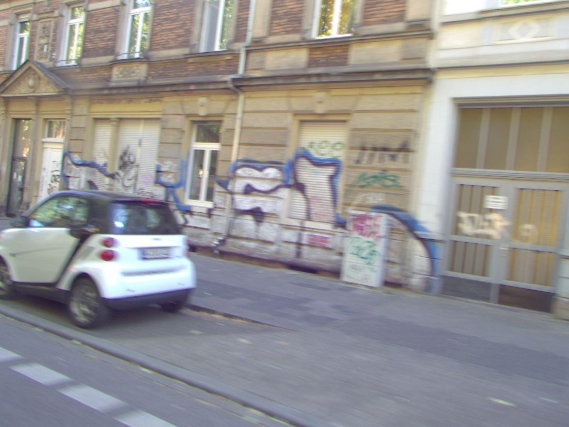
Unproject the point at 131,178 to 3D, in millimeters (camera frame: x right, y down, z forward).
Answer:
(-4700, -1024, 14942)

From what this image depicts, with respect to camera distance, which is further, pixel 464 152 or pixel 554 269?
pixel 464 152

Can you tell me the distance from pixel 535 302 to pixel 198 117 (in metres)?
9.26

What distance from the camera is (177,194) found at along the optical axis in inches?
532

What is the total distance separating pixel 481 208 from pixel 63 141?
13.6 metres

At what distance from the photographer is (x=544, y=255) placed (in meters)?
8.75

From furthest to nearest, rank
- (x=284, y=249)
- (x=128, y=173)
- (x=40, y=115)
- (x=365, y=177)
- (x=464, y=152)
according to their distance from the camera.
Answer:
(x=40, y=115), (x=128, y=173), (x=284, y=249), (x=365, y=177), (x=464, y=152)

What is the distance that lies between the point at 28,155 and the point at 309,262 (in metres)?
11.9

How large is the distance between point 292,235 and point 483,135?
457 centimetres

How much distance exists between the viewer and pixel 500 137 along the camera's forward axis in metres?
9.28

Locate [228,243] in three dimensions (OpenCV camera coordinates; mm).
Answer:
(-1390, 737, 12132)

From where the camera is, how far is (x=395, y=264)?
9893 millimetres

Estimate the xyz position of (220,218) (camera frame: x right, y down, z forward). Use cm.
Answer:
(-166, 12, 1257)

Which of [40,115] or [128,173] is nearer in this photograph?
[128,173]

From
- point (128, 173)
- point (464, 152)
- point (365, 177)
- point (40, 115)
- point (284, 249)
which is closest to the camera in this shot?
point (464, 152)

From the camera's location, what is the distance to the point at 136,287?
226 inches

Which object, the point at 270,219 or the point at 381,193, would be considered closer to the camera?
the point at 381,193

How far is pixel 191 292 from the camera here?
6.59 m

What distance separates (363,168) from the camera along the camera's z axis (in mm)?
10411

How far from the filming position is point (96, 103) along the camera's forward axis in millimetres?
15736

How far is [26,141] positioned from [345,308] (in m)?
16.0

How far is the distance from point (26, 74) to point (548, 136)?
54.6 feet

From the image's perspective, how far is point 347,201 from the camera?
10500mm
